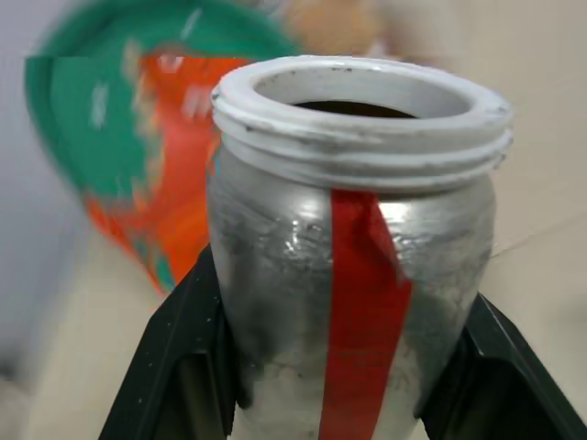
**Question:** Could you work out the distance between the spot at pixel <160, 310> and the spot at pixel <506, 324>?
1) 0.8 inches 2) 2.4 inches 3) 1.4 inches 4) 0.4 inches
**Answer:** 2) 2.4 inches

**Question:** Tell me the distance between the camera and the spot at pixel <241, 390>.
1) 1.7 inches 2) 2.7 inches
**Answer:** 2) 2.7 inches

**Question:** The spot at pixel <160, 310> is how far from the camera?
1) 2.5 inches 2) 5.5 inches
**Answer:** 1) 2.5 inches

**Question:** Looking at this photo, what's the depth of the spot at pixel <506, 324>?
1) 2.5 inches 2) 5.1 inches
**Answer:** 1) 2.5 inches

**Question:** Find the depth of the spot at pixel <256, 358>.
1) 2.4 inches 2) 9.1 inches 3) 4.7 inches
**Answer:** 1) 2.4 inches

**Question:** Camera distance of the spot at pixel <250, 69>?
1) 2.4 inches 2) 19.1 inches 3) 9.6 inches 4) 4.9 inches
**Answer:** 1) 2.4 inches

